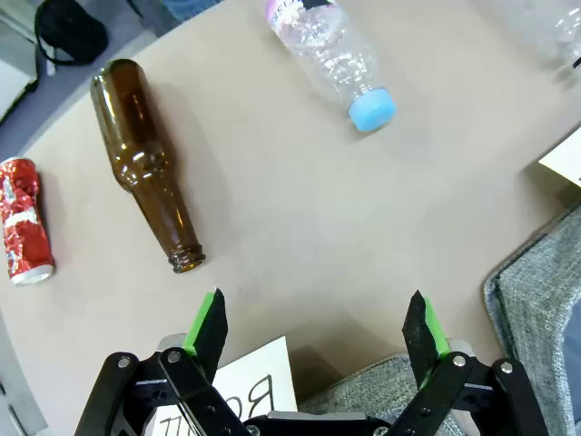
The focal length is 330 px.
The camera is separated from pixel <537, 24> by 22 cm.
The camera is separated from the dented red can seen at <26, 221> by 25 cm.
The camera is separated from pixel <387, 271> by 23 cm.
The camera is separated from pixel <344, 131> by 25 cm.
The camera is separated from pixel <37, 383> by 28 cm.
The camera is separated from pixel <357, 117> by 22 cm.
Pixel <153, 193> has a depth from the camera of 22 cm.
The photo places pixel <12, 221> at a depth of 25 cm.
